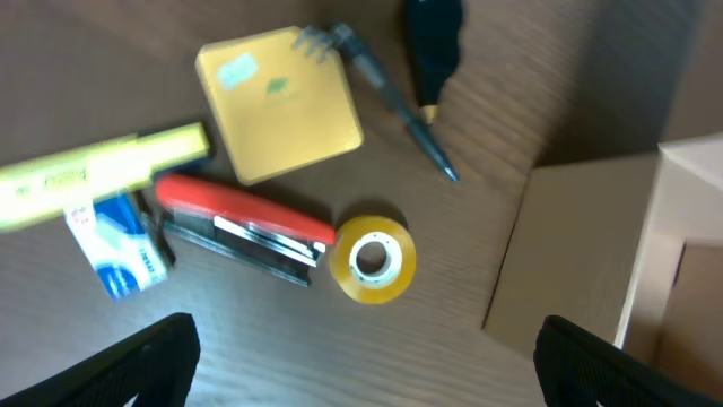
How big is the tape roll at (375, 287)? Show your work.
True size ≈ 5.6 cm
Edges: (373, 216), (373, 303)
Size in the image = 303 - 216 = 87 px
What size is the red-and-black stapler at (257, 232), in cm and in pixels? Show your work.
True size ≈ 9.6 cm
Edges: (156, 195), (320, 255)
Size in the image = √((320 - 156)² + (255 - 195)²) = 175 px
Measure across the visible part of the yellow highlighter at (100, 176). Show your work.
True size ≈ 2.8 cm
Edges: (90, 145), (107, 196)
Size in the image = √((107 - 90)² + (196 - 145)²) = 54 px
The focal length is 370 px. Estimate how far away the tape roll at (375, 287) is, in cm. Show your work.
Distance = focal length · true size / size in the image = 370 · 5.6 / 87 = 23.8 cm
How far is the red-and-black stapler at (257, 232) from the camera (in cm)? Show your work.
Distance = focal length · true size / size in the image = 370 · 9.6 / 175 = 20.3 cm
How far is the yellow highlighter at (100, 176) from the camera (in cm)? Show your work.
Distance = focal length · true size / size in the image = 370 · 2.8 / 54 = 19.2 cm
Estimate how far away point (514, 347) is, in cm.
24.5
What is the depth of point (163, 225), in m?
0.20
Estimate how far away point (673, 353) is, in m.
0.32
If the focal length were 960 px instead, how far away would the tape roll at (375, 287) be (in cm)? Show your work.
Distance = focal length · true size / size in the image = 960 · 5.6 / 87 = 61.8 cm
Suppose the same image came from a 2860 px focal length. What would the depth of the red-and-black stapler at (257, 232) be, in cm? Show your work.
Distance = focal length · true size / size in the image = 2860 · 9.6 / 175 = 156.9 cm
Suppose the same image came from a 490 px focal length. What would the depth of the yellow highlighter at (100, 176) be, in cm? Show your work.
Distance = focal length · true size / size in the image = 490 · 2.8 / 54 = 25.4 cm
